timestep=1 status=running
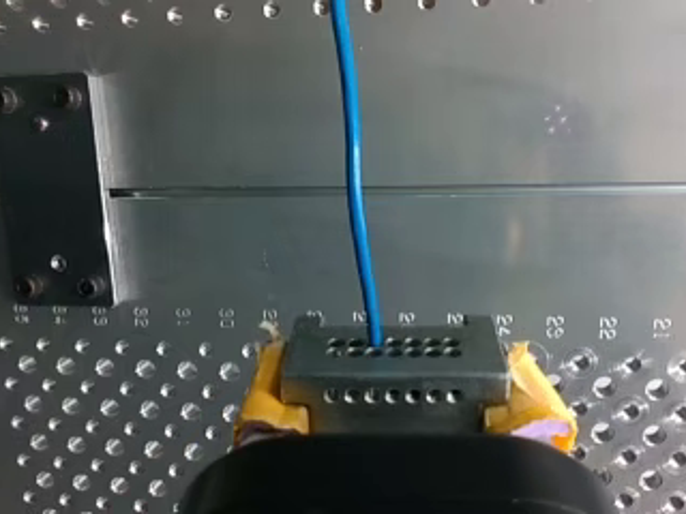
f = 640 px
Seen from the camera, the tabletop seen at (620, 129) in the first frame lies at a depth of 23.5 centimetres.
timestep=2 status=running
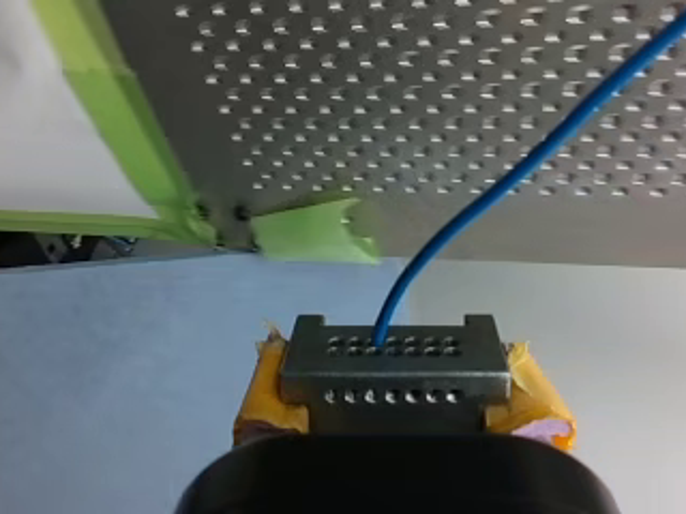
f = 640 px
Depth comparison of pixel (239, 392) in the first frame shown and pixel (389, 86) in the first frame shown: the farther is pixel (239, 392) in the first frame shown.
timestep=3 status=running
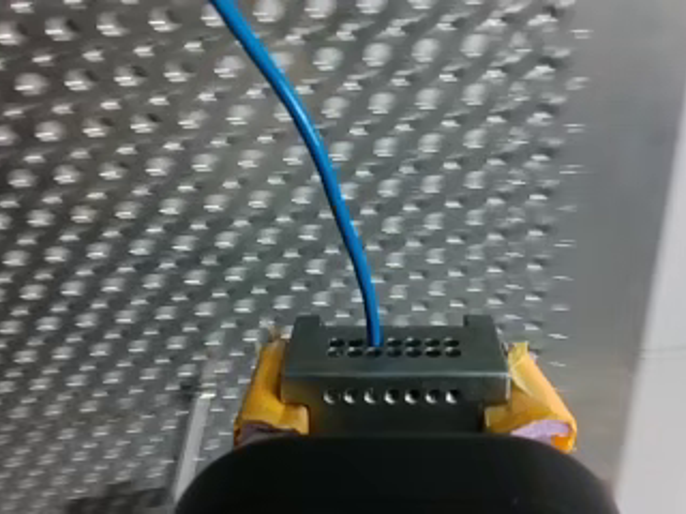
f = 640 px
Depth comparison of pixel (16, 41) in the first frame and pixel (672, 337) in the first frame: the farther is pixel (16, 41) in the first frame.
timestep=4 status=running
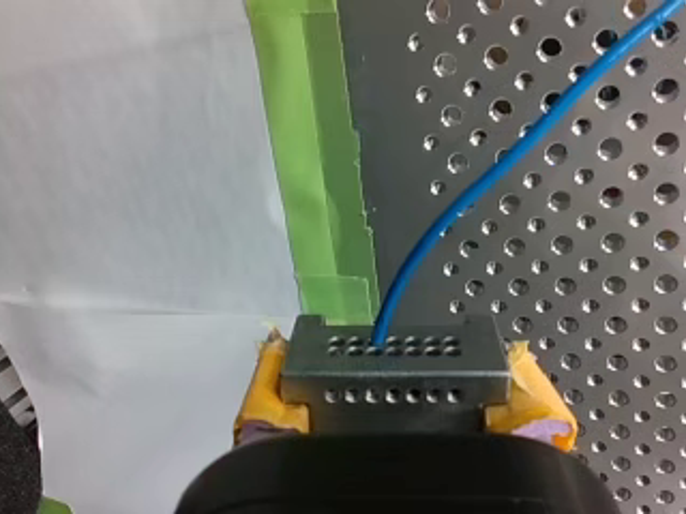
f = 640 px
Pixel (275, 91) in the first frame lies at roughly 26.2 centimetres from the camera.
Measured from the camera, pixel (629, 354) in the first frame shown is 25.0 centimetres away.
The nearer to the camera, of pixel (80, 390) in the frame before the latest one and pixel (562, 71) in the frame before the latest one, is pixel (562, 71) in the frame before the latest one.
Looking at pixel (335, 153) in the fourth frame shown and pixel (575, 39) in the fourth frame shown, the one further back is pixel (335, 153) in the fourth frame shown.
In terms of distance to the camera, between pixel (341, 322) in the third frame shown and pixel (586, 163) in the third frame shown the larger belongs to pixel (341, 322) in the third frame shown.
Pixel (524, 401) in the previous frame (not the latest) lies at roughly 11.3 centimetres from the camera.
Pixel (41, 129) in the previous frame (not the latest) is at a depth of 28.2 centimetres.
